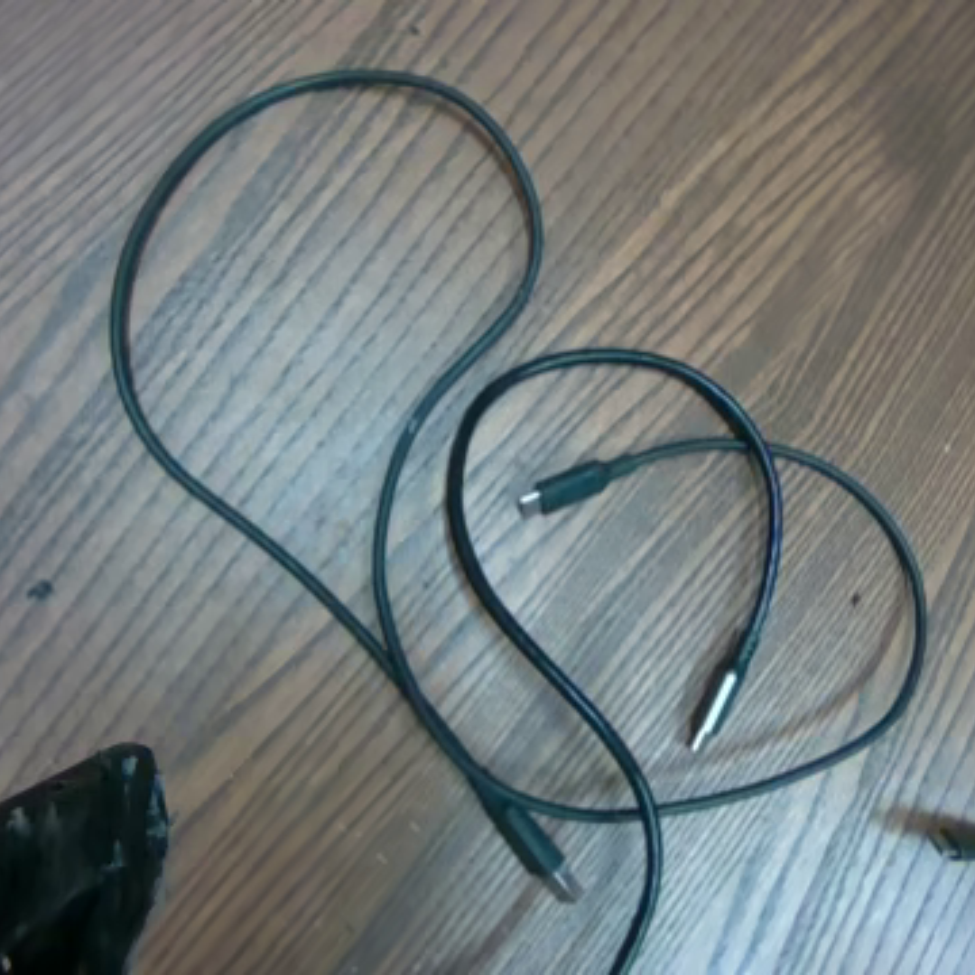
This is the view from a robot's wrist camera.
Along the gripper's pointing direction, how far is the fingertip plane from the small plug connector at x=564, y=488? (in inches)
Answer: 7.3
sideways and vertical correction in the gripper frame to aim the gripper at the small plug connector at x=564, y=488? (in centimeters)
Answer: 1.2 to the left, then 5.4 down
